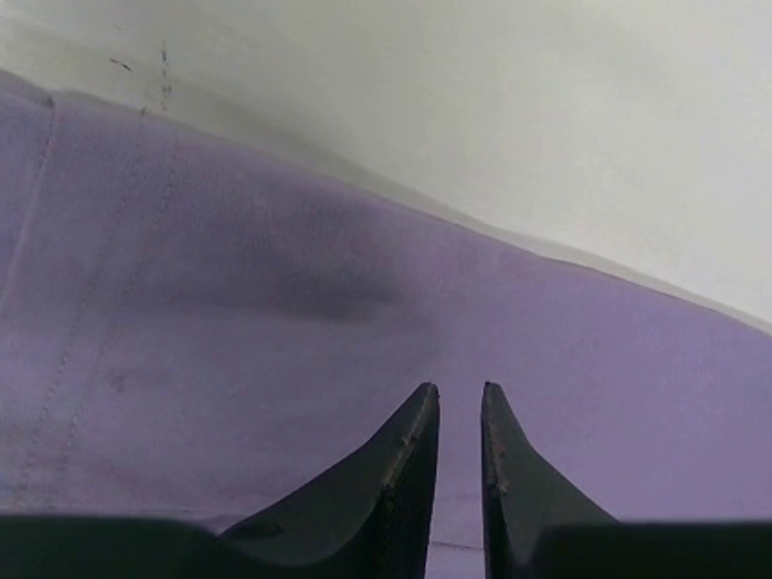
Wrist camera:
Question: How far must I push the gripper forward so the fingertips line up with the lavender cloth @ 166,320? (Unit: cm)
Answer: 1.6

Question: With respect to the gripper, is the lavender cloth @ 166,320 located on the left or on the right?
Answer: left

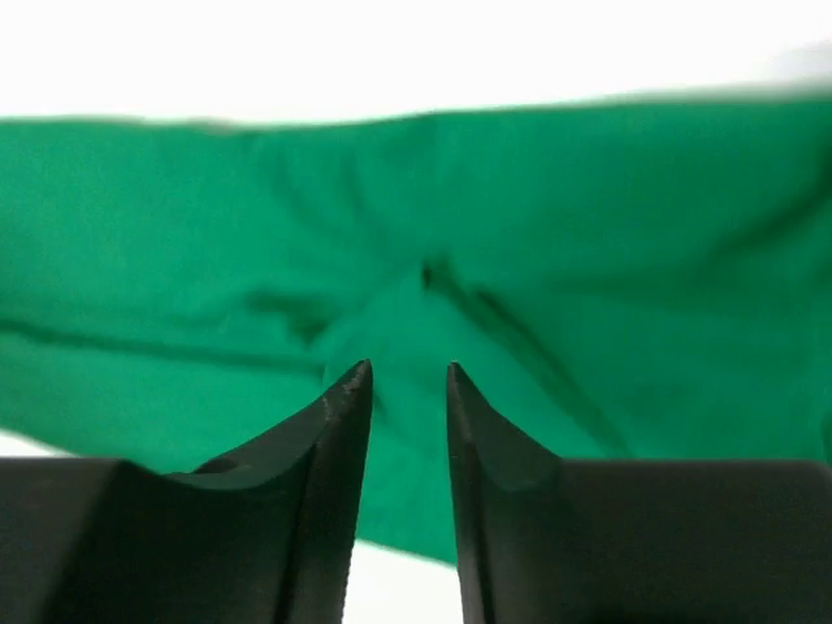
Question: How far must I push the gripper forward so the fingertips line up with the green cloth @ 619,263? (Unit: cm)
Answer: 3.7

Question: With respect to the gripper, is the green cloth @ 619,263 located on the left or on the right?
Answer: right

